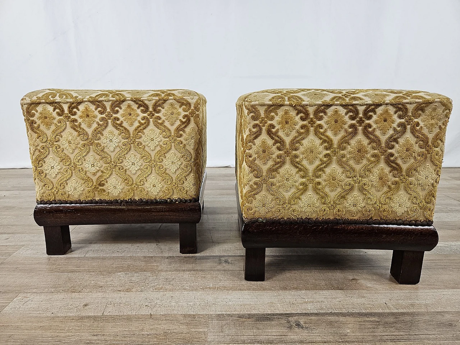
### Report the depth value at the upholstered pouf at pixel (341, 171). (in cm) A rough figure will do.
88 cm

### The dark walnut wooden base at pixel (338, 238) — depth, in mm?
909 mm

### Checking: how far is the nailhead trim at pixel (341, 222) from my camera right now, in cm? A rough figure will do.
91 cm

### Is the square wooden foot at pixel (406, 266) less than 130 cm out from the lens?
yes

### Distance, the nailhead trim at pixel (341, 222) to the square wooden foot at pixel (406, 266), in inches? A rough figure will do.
7 in

